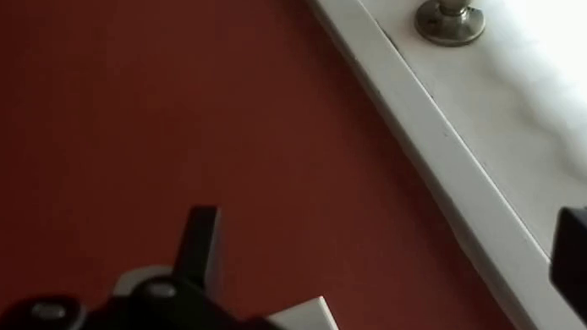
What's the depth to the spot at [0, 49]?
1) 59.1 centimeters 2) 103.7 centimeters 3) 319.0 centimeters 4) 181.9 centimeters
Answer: 1) 59.1 centimeters
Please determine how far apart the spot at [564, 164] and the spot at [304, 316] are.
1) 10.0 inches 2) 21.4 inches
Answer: 1) 10.0 inches
